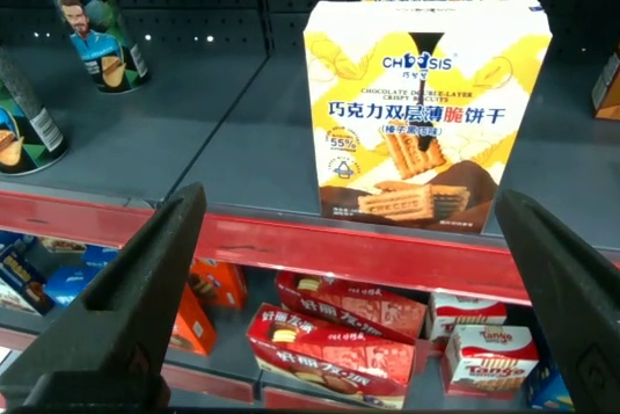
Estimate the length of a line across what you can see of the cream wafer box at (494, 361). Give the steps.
Physical span ≈ 11.8 cm
Edge pixels: (443, 360), (537, 363)
Span in pixels = √((537 - 443)² + (363 - 360)²) = 94 px
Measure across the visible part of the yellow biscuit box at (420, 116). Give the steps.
Physical span ≈ 10.9 cm
Edge pixels: (312, 116), (522, 116)
Span in pixels = 522 - 312 = 210 px
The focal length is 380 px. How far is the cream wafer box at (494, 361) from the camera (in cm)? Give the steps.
Depth = focal length × physical span / span in pixels = 380 × 11.8 / 94 = 47.7 cm
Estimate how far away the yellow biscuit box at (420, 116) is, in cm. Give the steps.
Depth = focal length × physical span / span in pixels = 380 × 10.9 / 210 = 19.7 cm
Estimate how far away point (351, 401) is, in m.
0.56
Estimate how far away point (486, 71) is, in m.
0.18
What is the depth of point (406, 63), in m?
0.18
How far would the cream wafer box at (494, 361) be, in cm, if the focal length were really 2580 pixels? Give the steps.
Depth = focal length × physical span / span in pixels = 2580 × 11.8 / 94 = 323.9 cm
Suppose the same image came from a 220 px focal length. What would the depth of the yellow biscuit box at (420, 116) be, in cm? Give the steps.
Depth = focal length × physical span / span in pixels = 220 × 10.9 / 210 = 11.4 cm
